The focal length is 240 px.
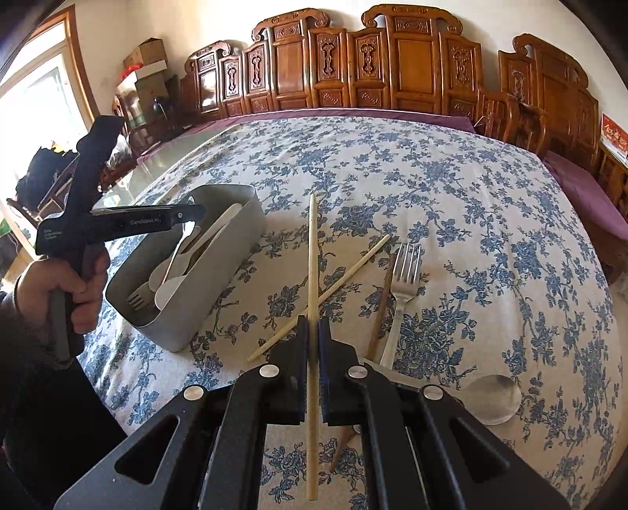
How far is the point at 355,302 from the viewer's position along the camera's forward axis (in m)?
0.217

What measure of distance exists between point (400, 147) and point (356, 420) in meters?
0.485

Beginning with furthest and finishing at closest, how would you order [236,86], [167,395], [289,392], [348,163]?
[236,86], [348,163], [167,395], [289,392]

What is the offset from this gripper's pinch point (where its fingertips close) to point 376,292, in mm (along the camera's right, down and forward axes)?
(58, -11, 91)

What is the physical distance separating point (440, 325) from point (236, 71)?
70.58 inches

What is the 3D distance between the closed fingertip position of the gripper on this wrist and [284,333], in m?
0.083

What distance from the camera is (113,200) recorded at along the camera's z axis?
55.4cm

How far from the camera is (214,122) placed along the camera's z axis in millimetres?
1394

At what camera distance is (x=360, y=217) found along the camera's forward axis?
0.294 m

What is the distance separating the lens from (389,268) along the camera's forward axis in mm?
236

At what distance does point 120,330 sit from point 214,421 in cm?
26.6

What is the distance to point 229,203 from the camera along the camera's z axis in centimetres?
31.7

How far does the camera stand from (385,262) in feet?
0.794

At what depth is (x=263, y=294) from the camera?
239mm

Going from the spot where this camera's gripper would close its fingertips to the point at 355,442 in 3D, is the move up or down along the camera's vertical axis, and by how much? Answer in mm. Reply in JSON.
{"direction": "down", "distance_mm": 92}

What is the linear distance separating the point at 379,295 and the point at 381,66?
126.8 cm

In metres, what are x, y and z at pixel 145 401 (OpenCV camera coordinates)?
(-0.166, 0.136, 0.169)

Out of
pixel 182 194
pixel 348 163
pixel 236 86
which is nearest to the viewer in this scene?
pixel 348 163

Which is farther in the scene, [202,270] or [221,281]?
[221,281]

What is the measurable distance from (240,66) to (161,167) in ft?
3.776

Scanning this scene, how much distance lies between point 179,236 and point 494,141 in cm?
73.4

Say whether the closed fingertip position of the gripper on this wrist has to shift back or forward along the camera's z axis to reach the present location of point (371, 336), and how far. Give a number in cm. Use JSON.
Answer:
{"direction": "forward", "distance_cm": 6.3}

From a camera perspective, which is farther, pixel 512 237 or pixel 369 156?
pixel 369 156

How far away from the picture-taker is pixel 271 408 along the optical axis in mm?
67

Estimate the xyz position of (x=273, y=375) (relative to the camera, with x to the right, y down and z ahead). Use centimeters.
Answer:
(-1.3, 3.8, 7.6)

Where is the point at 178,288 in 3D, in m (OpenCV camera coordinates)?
(-0.116, 0.021, 0.187)

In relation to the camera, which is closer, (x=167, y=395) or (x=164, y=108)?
(x=167, y=395)
